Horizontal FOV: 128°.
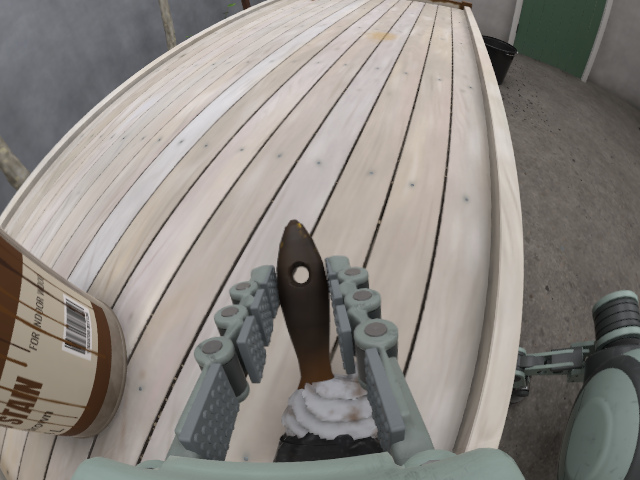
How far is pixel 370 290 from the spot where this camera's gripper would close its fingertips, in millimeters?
44

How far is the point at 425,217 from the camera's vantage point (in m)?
0.279

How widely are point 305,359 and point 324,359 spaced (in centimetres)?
1.1

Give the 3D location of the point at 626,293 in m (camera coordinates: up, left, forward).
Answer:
(-0.081, -0.466, 0.247)

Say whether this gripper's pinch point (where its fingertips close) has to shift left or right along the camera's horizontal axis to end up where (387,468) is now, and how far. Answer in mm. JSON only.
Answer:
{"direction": "right", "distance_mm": 21}

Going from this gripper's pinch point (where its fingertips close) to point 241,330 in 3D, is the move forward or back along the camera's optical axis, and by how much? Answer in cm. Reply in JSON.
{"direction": "back", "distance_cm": 4.6}

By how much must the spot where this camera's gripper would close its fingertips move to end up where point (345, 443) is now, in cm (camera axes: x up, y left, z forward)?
(-8.8, -2.4, -1.3)

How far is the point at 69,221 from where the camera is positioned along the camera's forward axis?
1.108 ft

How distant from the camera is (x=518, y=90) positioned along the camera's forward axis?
1361 millimetres

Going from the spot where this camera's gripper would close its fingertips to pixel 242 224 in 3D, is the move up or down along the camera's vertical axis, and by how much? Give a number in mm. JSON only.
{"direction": "up", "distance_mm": 45}

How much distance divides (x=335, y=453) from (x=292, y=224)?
13.7 cm

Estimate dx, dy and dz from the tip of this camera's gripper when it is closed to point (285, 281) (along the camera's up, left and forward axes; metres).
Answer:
(0.005, 0.009, 0.008)

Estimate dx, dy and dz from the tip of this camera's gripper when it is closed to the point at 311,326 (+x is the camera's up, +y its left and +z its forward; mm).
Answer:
(-19, -5, 3)

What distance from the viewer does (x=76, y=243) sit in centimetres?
30.9

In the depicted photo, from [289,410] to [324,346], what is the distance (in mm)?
45

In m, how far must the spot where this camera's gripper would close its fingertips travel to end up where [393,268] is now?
0.130

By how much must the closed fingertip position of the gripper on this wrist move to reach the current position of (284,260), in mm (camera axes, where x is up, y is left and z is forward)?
(17, 10, 10)

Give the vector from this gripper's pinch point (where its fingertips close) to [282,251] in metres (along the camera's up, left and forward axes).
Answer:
(0.022, 0.011, 0.012)

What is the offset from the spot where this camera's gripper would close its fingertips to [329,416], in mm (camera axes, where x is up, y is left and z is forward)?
(-70, -15, -9)

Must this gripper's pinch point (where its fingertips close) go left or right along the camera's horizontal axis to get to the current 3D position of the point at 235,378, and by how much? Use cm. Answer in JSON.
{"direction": "left", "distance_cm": 2.0}
